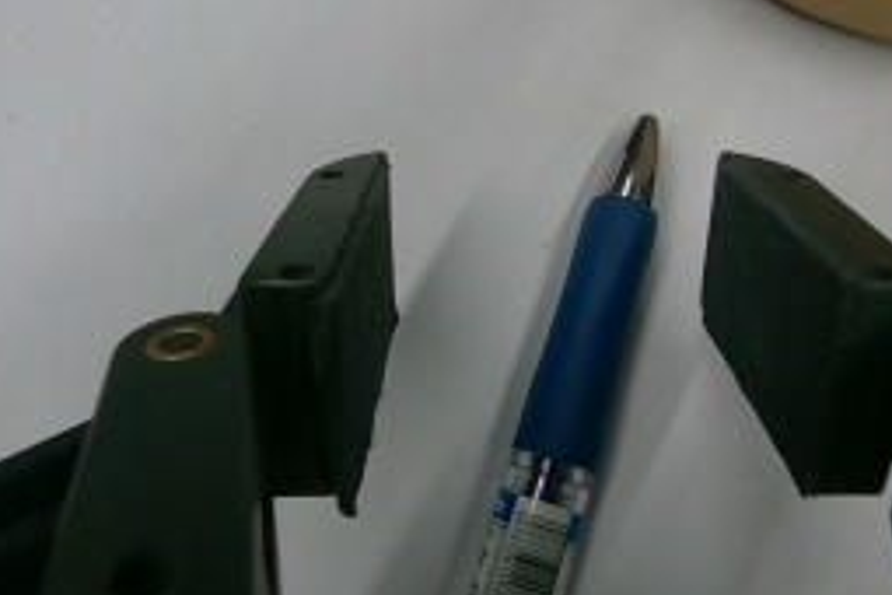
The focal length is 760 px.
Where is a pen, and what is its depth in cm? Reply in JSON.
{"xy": [536, 533], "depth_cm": 9.6}
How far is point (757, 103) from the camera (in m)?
0.128
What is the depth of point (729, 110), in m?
0.128
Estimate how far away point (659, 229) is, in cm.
12.1
